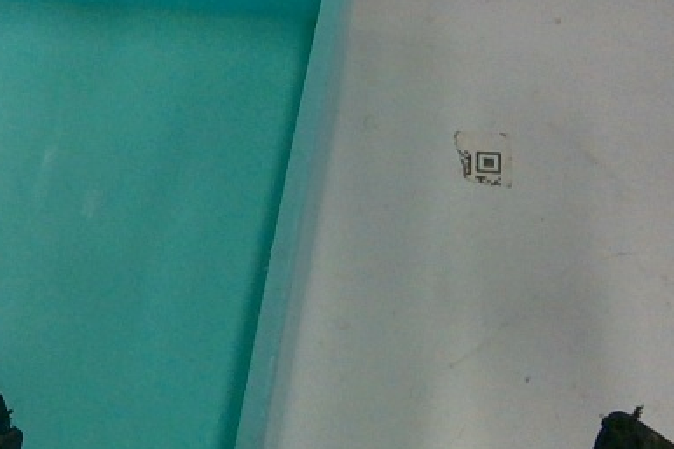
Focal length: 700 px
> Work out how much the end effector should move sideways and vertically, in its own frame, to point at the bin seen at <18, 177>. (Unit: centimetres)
8.8 centimetres left and 2.6 centimetres down
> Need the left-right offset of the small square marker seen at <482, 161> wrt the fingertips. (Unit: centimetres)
6.7 centimetres right
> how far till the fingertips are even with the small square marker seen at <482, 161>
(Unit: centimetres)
13.4 centimetres
